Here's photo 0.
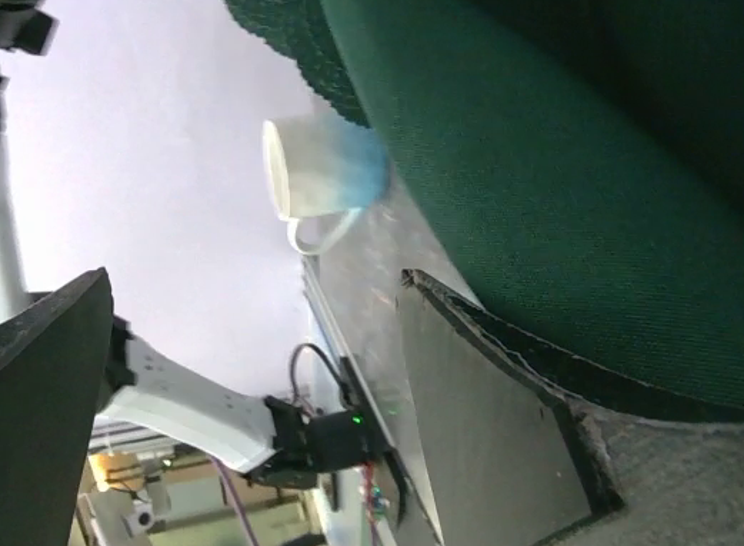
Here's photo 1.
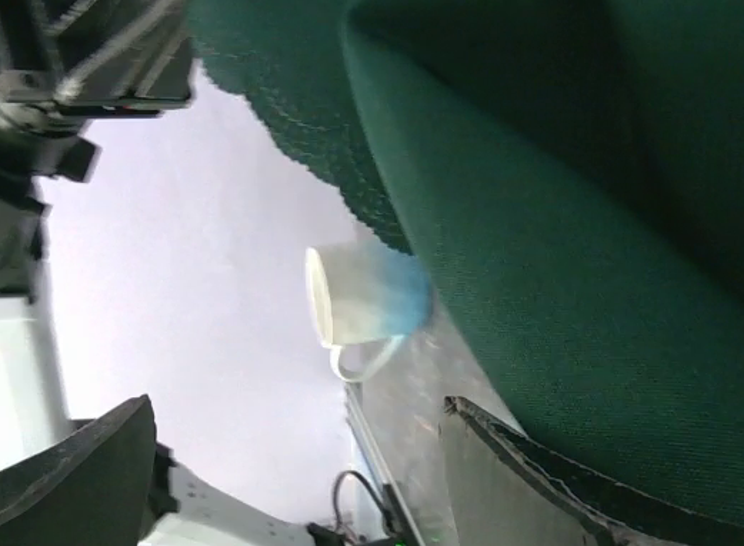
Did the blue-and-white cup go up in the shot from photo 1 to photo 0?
yes
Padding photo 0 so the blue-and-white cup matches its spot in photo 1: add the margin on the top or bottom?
top
